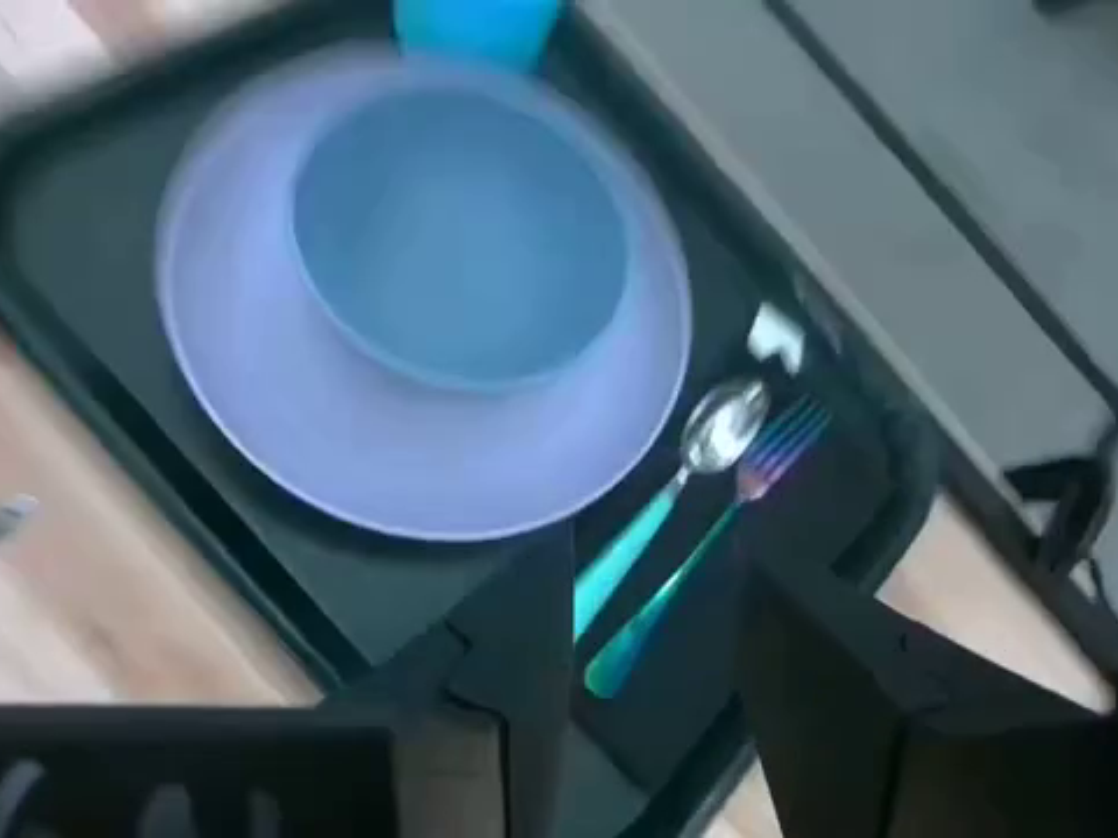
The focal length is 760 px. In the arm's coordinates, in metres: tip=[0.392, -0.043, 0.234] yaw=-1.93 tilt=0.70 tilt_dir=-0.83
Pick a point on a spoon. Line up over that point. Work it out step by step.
Spoon: pixel (718, 429)
Spot straight below the gripper: (397, 594)
Gap right in the picture ≈ 0.165 m
Gap up in the picture ≈ 0.091 m
Picture right, in the arm's axes = (cos(yaw), sin(yaw)) = (cos(-1.93), sin(-1.93)) = (-0.352, -0.936)
Picture up, in the arm's axes = (-sin(yaw), cos(yaw)) = (0.936, -0.352)
Move = gap right × picture right + gap up × picture up = 0.165 × (-0.352, -0.936) + 0.091 × (0.936, -0.352) = (0.027, -0.186) m
New position = tip + move = (0.392, -0.043) + (0.027, -0.186) = (0.419, -0.229) m
Distance to move = √(0.027² + (-0.186)²) = 0.188 m
Lined up before moving (within 0.02 m)? 0.188 ≥ 0.02, so no
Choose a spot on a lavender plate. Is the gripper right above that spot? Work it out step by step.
Lavender plate: pixel (273, 443)
Spot straight below the gripper: (397, 594)
Gap right in the picture ≈ -0.059 m
Gap up in the picture ≈ 0.060 m
Picture right, in the arm's axes = (cos(yaw), sin(yaw)) = (cos(-1.93), sin(-1.93)) = (-0.352, -0.936)
Picture up, in the arm's axes = (-sin(yaw), cos(yaw)) = (0.936, -0.352)
Move = gap right × picture right + gap up × picture up = -0.059 × (-0.352, -0.936) + 0.060 × (0.936, -0.352) = (0.077, 0.034) m
New position = tip + move = (0.392, -0.043) + (0.077, 0.034) = (0.469, -0.009) m
Distance to move = √(0.077² + 0.034²) = 0.084 m
Lined up (within 0.02 m)? 0.084 ≥ 0.02, so no
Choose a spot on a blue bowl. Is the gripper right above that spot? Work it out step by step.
Blue bowl: pixel (460, 222)
Spot straight below the gripper: (397, 594)
Gap right in the picture ≈ 0.013 m
Gap up in the picture ≈ 0.174 m
Picture right, in the arm's axes = (cos(yaw), sin(yaw)) = (cos(-1.93), sin(-1.93)) = (-0.352, -0.936)
Picture up, in the arm's axes = (-sin(yaw), cos(yaw)) = (0.936, -0.352)
Move = gap right × picture right + gap up × picture up = 0.013 × (-0.352, -0.936) + 0.174 × (0.936, -0.352) = (0.158, -0.073) m
New position = tip + move = (0.392, -0.043) + (0.158, -0.073) = (0.550, -0.116) m
Distance to move = √(0.158² + (-0.073)²) = 0.174 m
Lined up (within 0.02 m)? 0.174 ≥ 0.02, so no
